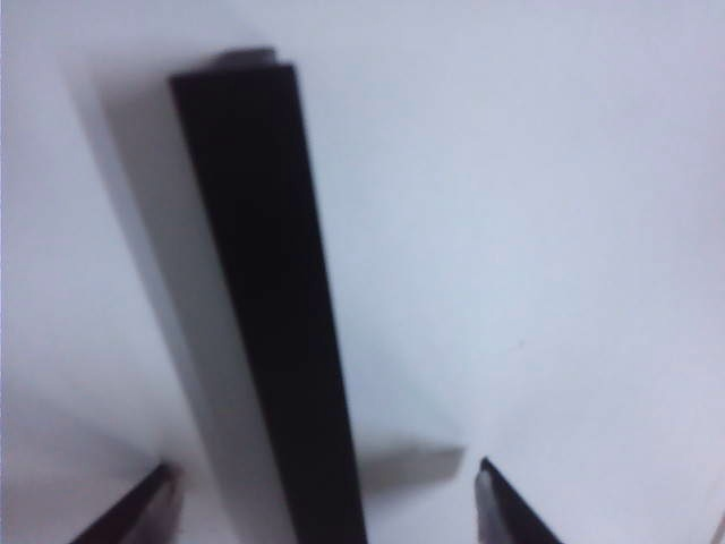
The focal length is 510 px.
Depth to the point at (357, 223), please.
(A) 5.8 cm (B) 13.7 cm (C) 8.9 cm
C
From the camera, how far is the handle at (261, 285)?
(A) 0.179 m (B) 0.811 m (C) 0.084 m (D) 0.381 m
C
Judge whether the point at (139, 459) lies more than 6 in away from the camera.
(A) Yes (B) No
B
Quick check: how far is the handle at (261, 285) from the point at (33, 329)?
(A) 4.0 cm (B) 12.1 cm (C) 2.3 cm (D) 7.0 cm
A
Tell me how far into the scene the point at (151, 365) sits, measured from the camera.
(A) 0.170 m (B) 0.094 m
B
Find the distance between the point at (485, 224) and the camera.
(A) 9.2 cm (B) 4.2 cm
A
